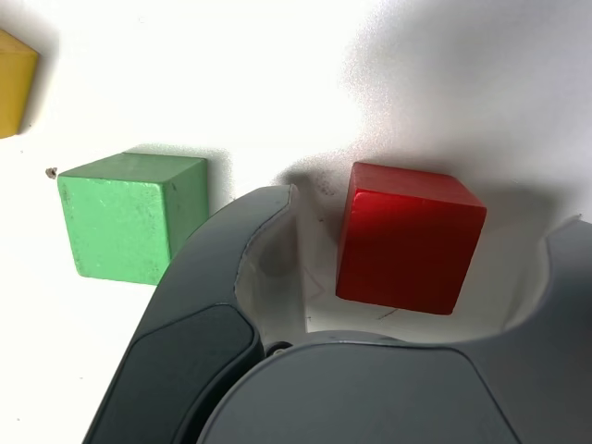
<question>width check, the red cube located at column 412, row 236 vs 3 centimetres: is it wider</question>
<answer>Yep</answer>
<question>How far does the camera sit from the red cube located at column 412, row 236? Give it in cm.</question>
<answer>11.1</answer>
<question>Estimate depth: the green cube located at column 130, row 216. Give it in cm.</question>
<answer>12.4</answer>
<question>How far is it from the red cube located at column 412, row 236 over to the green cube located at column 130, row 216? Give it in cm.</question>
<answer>9.4</answer>
